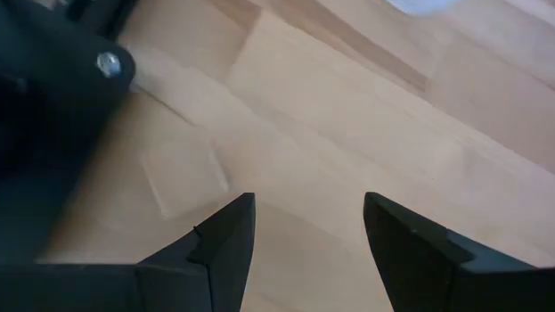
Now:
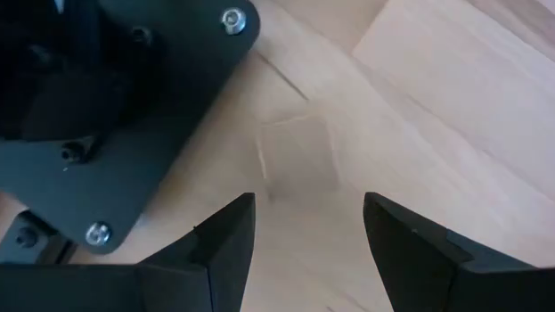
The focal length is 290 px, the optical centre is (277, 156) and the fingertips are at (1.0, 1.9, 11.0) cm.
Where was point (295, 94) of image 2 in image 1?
[181, 121]
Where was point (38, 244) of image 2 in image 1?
out of view
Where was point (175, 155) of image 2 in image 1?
[68, 190]
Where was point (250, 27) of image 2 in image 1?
[126, 68]
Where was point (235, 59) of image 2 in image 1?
[116, 96]
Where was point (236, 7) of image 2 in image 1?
[108, 51]
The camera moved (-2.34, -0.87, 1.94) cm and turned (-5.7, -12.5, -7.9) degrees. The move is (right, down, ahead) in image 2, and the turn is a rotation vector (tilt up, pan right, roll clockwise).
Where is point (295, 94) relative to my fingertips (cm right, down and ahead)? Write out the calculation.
Match in image 1: (181, 121)
Lens distortion: small
Corrected for the turn = (181, 121) rotated by (5.7, 12.5, 7.9) degrees = (254, 85)
Shift in x = 254 - 295 = -41 px
Pixels from centre = 254 - 277 = -23 px
Depth = (focal length * move right - pixels from centre * move ahead) / shift = (290 * (-2.34) - (-23) * 1.94) / (-41) = (-678.6 - (-44.62)) / (-41) = -633.98 / (-41) = 15.5 cm
Right of the camera = (x - centre x) * depth / focal length = (295 - 277) * 15.5 / 290 = 1.0 cm
Down from the camera = (y - centre y) * depth / focal length = (94 - 156) * 15.5 / 290 = -3.3 cm
Offset = (right, down, depth) - fingertips = (1.0, -3.3, 15.5) - (1.0, 1.9, 11.0) = (0.0, -5.2, 4.5) cm
Between the fingers? no
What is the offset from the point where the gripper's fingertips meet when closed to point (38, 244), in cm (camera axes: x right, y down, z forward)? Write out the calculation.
Match in image 1: out of view, so can't triangulate
Estimated depth ~ 13.7 cm
Right of the camera ~ -11.5 cm
Down from the camera ~ 4.2 cm
Offset = (right, down, depth) - fingertips = (-11.5, 4.2, 13.7) - (1.0, 1.9, 11.0) = (-12.5, 2.3, 2.7) cm
Between the fingers? no
